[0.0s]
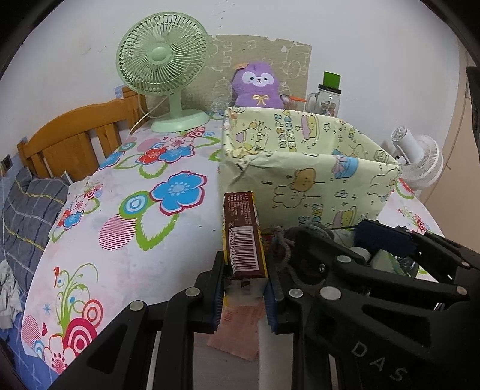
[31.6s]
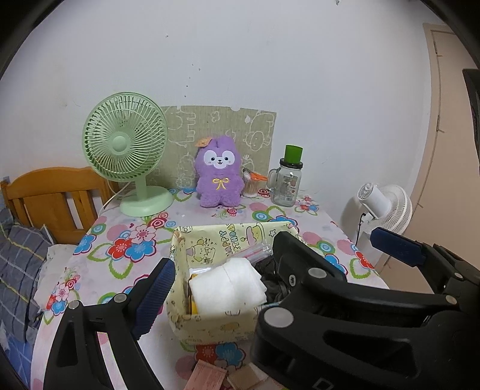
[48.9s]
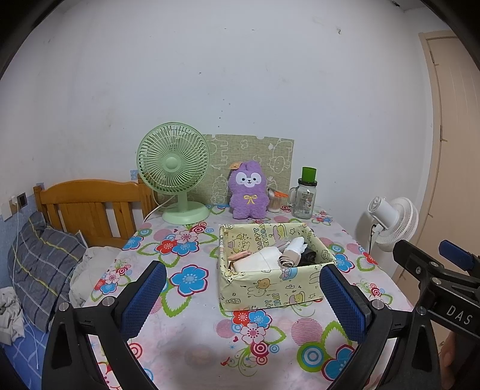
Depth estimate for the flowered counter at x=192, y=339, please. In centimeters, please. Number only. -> 23.0
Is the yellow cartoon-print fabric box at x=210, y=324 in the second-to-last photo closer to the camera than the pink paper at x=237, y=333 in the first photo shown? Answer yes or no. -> No.
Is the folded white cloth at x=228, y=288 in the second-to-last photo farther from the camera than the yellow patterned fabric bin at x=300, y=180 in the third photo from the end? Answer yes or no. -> Yes.
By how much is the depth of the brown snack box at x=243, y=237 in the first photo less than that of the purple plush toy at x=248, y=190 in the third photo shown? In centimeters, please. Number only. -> 52.9
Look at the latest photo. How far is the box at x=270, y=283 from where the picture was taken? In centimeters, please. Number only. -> 25.9
